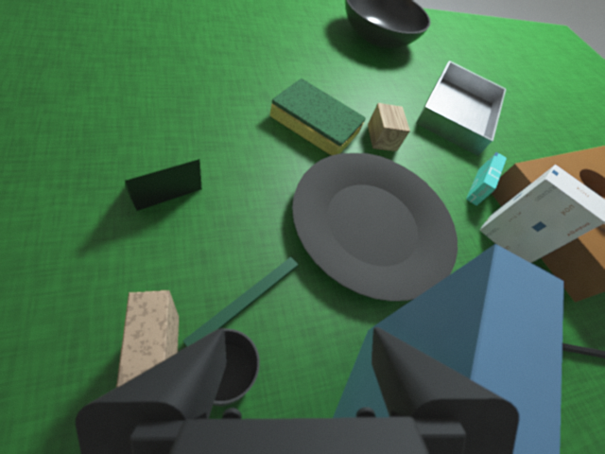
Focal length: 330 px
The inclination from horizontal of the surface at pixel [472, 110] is 0°.
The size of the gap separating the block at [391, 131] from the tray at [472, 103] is 2 inches.
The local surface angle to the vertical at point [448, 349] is 0°.
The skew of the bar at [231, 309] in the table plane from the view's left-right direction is 44°.
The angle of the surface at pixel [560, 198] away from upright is 1°.
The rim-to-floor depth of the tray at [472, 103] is 1 inch.
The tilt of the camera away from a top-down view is 34°.
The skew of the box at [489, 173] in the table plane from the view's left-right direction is 57°.
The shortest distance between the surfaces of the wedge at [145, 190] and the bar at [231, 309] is 4 inches.
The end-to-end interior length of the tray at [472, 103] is 6 inches.
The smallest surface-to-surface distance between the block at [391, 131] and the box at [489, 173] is 4 inches.
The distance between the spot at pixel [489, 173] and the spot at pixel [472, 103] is 8 inches.
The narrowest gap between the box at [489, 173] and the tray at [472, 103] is 1 inch.
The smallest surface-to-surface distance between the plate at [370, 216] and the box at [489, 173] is 2 inches.
